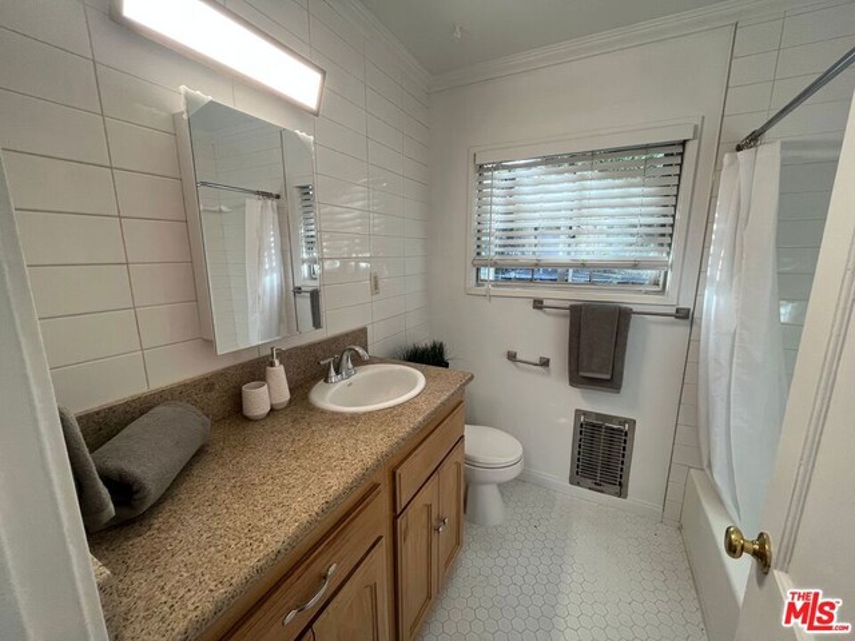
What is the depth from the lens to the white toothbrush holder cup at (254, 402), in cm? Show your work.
Edge pixels: (256, 380), (256, 420)
Actual size across the line of sight ≈ 11.6 cm
Apparent size = 420 - 380 = 40 px
Focal length ≈ 340 px
Depth = focal length × actual size / apparent size = 340 × 11.6 / 40 = 98.6 cm
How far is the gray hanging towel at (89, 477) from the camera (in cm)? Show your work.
Edge pixels: (65, 408), (96, 532)
Actual size across the line of sight ≈ 19.8 cm
Apparent size = √((96 - 65)² + (532 - 408)²) = 128 px
Depth = focal length × actual size / apparent size = 340 × 19.8 / 128 = 52.6 cm
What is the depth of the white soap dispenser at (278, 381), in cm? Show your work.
Edge pixels: (270, 347), (283, 408)
Actual size across the line of sight ≈ 19.5 cm
Apparent size = √((283 - 270)² + (408 - 347)²) = 62 px
Depth = focal length × actual size / apparent size = 340 × 19.5 / 62 = 106.9 cm
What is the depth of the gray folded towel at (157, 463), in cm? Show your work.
Edge pixels: (108, 491), (205, 415)
Actual size across the line of sight ≈ 24.8 cm
Apparent size = √((205 - 108)² + (491 - 415)²) = 123 px
Depth = focal length × actual size / apparent size = 340 × 24.8 / 123 = 68.6 cm
